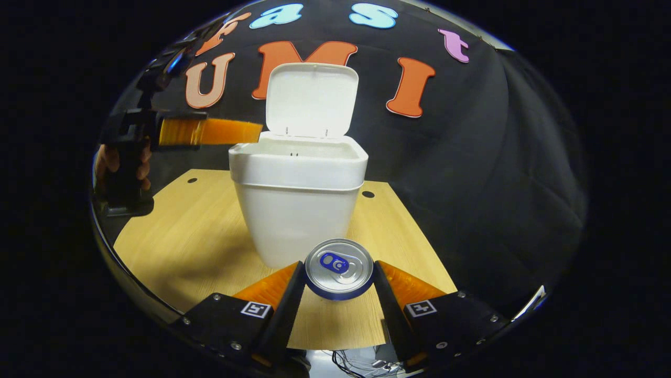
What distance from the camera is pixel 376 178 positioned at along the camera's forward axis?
0.790m

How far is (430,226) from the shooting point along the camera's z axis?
77.0 cm

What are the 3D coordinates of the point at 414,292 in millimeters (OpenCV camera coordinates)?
(51, 72, 83)

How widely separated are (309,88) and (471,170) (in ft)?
2.264

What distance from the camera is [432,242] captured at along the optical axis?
0.768 m

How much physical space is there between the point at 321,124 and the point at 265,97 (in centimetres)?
35.0

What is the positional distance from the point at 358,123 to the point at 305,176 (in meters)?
0.484

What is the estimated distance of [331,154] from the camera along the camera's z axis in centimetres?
37.0

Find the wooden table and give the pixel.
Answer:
(178, 241)

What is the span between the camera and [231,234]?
0.402 meters

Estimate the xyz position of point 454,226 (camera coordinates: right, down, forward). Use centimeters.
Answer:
(57.2, 17.4, 64.6)

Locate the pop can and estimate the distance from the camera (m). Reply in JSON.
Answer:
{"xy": [339, 268], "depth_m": 0.122}

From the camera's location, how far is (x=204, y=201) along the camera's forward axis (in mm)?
492

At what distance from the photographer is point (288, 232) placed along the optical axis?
26.3 centimetres

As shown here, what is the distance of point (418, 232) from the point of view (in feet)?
1.651

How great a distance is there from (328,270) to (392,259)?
0.342m

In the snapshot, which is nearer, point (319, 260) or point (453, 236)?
point (319, 260)

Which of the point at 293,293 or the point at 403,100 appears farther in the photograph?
the point at 403,100

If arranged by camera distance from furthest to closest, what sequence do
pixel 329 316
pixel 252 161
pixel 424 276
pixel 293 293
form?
pixel 424 276 > pixel 329 316 > pixel 252 161 > pixel 293 293

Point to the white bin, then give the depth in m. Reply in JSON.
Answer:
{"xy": [299, 199], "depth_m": 0.226}
